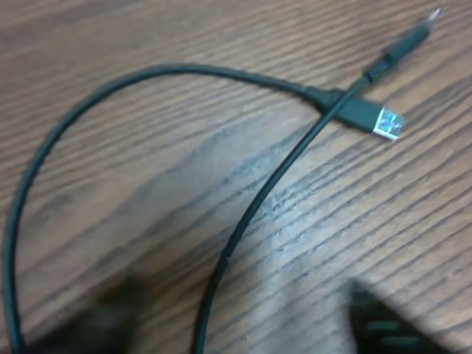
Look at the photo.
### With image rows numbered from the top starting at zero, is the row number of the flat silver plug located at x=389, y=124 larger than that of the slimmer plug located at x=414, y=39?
Yes.

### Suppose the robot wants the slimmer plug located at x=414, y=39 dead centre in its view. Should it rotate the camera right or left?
Right.

